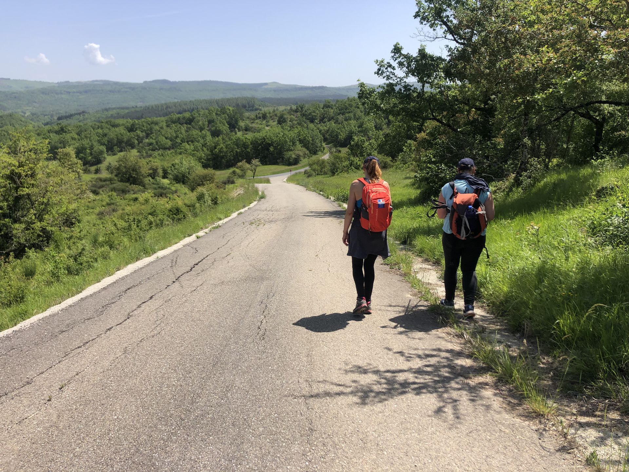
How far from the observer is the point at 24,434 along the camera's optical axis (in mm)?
2660

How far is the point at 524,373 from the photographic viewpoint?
10.0 feet

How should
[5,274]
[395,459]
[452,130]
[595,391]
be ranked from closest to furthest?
[395,459] → [595,391] → [5,274] → [452,130]

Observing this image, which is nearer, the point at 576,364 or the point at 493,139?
the point at 576,364

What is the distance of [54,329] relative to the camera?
461cm

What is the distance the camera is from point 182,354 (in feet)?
12.5

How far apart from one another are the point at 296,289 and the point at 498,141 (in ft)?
36.2

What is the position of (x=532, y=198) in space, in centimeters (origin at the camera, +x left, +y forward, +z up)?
(-557, 891, 95)

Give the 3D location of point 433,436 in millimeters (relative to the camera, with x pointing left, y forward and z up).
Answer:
(-851, 2492, -1429)

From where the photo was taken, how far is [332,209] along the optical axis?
18391 mm

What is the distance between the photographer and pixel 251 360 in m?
3.63

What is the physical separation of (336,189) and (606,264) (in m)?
24.0

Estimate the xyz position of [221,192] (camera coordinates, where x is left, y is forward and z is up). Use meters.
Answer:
(7.70, 28.92, 3.60)

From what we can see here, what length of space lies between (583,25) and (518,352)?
7.93 m

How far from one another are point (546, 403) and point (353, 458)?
5.30ft

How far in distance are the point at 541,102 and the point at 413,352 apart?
9.19 metres

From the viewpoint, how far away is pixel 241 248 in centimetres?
951

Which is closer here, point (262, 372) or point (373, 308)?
point (262, 372)

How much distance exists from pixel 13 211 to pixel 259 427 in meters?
21.7

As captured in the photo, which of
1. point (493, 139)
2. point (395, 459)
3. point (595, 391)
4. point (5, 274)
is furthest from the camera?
point (493, 139)

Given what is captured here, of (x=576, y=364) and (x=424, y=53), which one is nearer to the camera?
(x=576, y=364)

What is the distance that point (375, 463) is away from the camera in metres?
2.27

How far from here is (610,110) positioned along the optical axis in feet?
37.9
